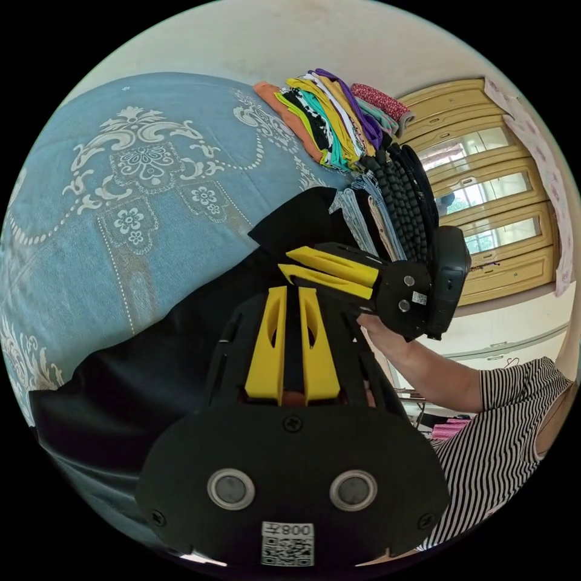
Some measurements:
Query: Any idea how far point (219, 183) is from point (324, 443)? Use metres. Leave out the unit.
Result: 0.394
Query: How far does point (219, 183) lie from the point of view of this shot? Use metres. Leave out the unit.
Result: 0.278
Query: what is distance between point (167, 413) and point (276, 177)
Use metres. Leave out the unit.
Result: 0.537
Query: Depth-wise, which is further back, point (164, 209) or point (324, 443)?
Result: point (164, 209)
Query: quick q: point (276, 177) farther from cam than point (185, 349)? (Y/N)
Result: Y.
